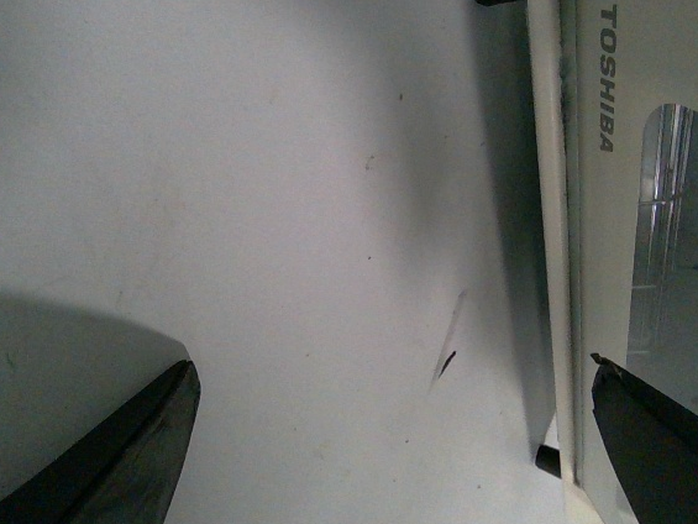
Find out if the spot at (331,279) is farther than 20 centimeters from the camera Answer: nope
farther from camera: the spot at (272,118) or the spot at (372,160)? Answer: the spot at (372,160)
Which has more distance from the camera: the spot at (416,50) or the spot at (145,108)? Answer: the spot at (416,50)
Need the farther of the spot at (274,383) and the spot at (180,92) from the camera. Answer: the spot at (274,383)
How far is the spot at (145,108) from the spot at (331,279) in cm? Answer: 6.2 centimeters
